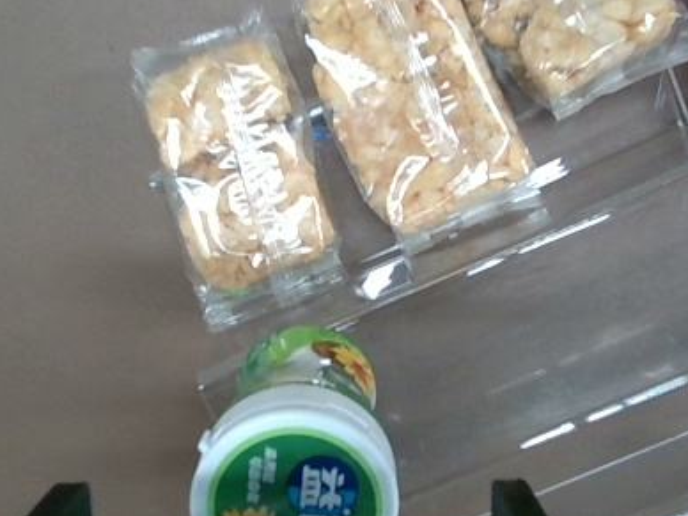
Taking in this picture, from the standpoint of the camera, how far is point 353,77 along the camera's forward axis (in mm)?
286

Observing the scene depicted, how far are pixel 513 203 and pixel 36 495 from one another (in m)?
0.289

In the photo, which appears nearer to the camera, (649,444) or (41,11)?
(41,11)

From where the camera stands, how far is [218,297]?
0.289m

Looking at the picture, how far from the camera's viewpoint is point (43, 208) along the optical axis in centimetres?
33.7

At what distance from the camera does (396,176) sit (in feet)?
0.942

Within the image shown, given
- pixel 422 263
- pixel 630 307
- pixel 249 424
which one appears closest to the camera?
pixel 249 424

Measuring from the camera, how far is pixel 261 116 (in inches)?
10.93

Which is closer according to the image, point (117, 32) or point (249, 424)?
point (249, 424)

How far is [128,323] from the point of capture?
1.137ft

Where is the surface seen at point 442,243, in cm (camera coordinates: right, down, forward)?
(4.6, -0.7, 31.9)

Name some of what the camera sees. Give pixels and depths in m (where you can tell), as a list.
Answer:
- green gum (293,488): 0.175 m
- clear acrylic shelf (619,398)

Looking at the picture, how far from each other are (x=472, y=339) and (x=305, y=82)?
0.151m

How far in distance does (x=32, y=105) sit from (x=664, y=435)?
14.20 inches

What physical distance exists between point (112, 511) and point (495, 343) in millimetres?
222

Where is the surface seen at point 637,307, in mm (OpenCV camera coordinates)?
(148, 25, 345)

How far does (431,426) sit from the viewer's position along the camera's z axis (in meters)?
0.356

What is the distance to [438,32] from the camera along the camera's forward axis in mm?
275
